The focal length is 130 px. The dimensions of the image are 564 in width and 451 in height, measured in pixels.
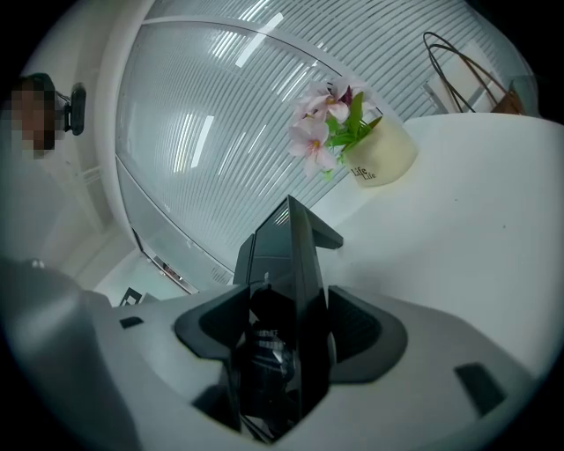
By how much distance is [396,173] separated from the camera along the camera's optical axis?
0.152 m

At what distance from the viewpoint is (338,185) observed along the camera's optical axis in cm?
37.5

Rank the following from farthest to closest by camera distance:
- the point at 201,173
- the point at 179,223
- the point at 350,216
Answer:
the point at 179,223 → the point at 201,173 → the point at 350,216

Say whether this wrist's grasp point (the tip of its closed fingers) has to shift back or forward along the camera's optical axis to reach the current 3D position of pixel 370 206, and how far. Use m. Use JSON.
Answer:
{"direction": "forward", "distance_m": 0.075}

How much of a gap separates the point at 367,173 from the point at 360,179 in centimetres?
2.2

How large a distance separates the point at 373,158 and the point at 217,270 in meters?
1.064

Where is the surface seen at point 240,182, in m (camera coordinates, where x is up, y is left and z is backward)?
(0.155, 0.180, -0.506)

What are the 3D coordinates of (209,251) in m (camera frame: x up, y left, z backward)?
(-0.197, 0.502, -0.801)

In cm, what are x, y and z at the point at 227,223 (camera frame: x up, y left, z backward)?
(-0.8, 28.8, -63.6)

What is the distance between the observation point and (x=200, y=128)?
0.418 m

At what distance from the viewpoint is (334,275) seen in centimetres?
15.8

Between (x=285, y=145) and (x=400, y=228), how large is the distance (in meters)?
0.396

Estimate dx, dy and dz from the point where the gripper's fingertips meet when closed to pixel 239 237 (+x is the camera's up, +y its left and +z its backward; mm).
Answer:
(-28, 230, -557)

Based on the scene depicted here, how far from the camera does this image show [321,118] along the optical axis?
11.9 cm

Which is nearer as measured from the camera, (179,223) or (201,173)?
(201,173)

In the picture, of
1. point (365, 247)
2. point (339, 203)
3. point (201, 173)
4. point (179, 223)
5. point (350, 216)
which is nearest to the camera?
point (365, 247)

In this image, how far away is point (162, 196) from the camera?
0.675m

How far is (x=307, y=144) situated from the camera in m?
0.153

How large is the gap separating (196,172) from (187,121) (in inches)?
9.15

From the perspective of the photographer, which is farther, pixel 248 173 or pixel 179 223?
pixel 179 223

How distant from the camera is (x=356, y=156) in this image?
0.172 meters

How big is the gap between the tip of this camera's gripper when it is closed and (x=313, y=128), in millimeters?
163

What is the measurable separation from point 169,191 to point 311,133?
87.3 centimetres

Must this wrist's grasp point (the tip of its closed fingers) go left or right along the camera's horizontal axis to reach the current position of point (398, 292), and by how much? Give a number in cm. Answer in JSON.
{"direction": "right", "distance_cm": 9.6}

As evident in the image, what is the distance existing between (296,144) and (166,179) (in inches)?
32.59

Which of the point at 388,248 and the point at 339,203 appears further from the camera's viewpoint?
the point at 339,203

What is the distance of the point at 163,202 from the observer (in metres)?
0.697
